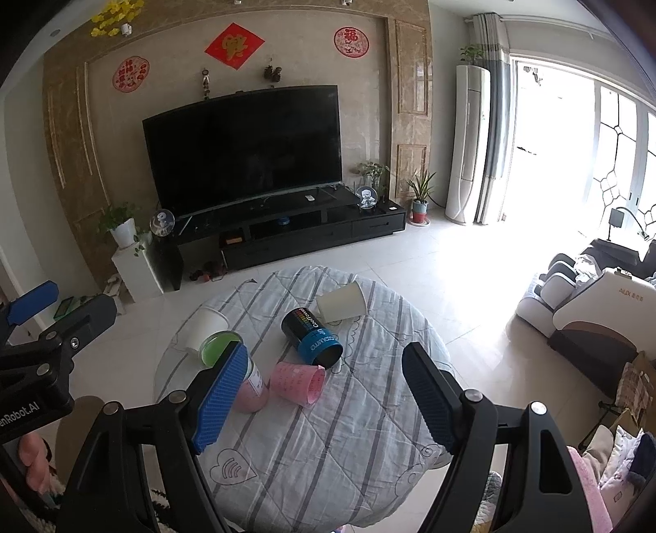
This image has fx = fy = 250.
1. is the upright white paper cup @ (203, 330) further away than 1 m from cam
Nope
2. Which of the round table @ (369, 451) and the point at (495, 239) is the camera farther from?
The point at (495, 239)
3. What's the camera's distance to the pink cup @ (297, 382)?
0.35 m
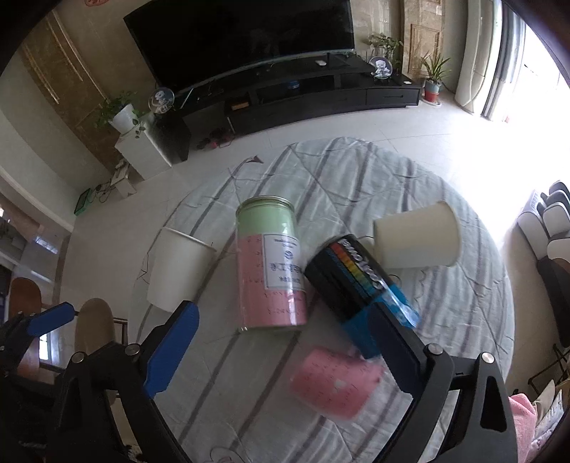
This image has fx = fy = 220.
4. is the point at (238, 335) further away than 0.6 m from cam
Nope
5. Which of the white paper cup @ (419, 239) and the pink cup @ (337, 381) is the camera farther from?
The white paper cup
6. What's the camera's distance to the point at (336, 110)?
1.39 m
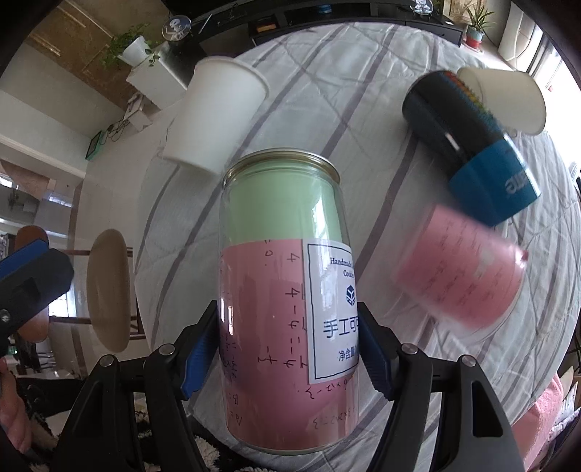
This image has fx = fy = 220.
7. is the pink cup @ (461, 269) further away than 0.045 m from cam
Yep
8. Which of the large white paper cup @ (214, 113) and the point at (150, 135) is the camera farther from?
The point at (150, 135)
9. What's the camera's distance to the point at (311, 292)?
0.08 m
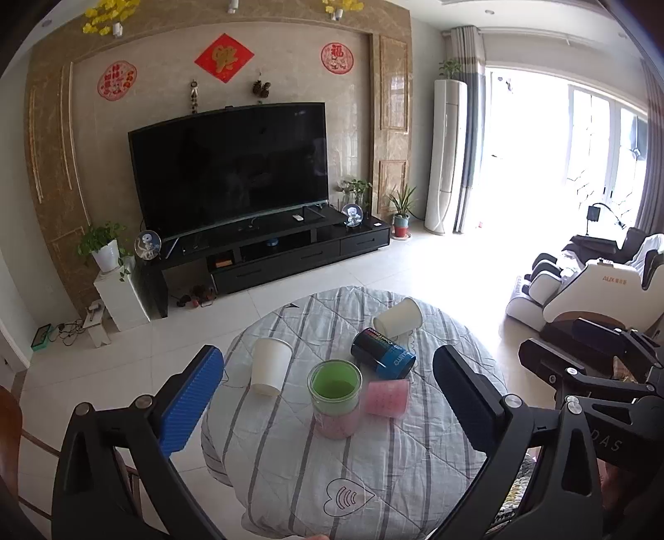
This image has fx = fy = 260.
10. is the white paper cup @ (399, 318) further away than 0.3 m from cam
Yep
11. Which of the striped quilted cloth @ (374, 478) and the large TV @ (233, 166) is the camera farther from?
The large TV
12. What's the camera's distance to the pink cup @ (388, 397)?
0.35 m
